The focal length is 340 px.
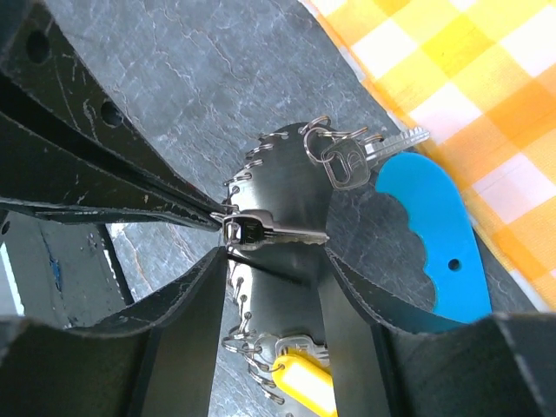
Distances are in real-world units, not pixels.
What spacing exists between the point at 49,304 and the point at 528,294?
34.7 cm

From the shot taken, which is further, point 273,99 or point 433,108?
point 273,99

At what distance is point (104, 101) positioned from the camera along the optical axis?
110 millimetres

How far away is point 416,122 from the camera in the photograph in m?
0.18

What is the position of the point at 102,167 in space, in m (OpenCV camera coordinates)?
(-0.060, -0.015, 0.117)

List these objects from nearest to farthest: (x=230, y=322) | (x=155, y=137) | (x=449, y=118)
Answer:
(x=449, y=118)
(x=230, y=322)
(x=155, y=137)

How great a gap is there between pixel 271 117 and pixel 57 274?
23.3 centimetres

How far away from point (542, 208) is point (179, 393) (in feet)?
0.55

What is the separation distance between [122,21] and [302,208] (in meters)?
0.25

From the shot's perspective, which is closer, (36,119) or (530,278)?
(36,119)

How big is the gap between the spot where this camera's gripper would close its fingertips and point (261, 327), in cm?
4.9

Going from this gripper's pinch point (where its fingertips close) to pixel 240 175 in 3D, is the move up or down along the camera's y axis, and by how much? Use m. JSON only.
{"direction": "up", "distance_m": 0.038}

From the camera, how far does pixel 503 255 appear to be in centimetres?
15.8

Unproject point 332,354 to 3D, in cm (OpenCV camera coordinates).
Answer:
(1.9, 5.0, 11.8)

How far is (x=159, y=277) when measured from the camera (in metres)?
0.25

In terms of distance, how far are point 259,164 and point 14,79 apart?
109mm

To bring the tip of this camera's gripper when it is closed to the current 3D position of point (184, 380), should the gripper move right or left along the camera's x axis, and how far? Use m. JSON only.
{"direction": "left", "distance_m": 0.021}

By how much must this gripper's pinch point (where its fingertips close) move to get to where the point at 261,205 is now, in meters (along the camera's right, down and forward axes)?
(-0.005, -0.023, 0.022)

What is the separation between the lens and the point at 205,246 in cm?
23.6

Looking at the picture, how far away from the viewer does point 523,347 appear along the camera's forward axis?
33 mm

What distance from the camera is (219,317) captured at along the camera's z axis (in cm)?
13.2

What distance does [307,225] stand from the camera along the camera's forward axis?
16.7cm

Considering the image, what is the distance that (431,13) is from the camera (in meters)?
0.18

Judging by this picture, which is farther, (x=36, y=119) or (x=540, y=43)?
(x=540, y=43)

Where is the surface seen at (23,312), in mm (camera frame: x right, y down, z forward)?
(-235, 96, 312)

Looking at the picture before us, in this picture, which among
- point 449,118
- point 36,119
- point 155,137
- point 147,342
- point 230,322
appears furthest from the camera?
point 155,137

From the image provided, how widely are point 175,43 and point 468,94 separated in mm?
213
